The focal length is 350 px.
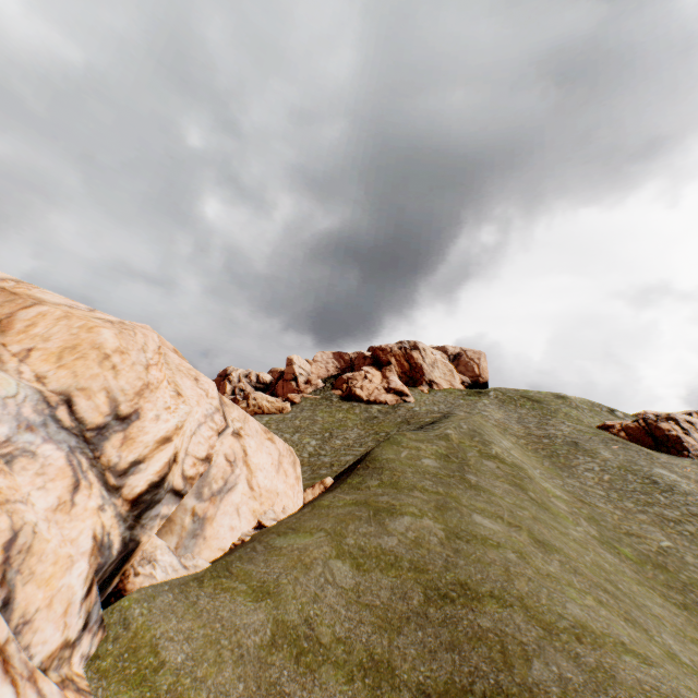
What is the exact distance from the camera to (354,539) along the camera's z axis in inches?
500

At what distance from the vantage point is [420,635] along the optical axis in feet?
29.2

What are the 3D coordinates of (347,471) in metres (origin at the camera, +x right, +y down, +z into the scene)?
(-0.11, 7.88, 22.41)

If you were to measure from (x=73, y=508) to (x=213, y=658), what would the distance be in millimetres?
4480

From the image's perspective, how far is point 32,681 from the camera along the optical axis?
4602 mm

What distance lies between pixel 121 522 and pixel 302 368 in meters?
63.1

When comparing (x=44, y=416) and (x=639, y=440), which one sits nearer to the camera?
(x=44, y=416)

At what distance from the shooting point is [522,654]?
802 cm

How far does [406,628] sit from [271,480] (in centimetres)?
1021

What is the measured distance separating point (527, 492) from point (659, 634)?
33.1 ft

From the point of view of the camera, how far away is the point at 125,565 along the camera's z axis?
8.84 metres

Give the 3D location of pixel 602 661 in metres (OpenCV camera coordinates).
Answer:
(5.72, 7.05, 7.88)

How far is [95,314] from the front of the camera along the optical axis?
10.4 metres

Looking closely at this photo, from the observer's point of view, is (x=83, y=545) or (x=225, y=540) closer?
(x=83, y=545)

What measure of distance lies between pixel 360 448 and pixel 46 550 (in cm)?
3344

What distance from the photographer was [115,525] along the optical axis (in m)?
8.21

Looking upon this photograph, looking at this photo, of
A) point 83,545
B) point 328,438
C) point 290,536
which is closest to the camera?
point 83,545

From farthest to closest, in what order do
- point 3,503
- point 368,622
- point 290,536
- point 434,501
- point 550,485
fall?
point 550,485, point 434,501, point 290,536, point 368,622, point 3,503

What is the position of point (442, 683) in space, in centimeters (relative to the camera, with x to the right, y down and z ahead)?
(204, 732, 764)

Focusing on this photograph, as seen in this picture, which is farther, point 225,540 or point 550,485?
point 550,485

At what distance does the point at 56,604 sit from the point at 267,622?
15.6ft

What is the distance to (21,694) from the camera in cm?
436

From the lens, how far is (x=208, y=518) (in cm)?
1327
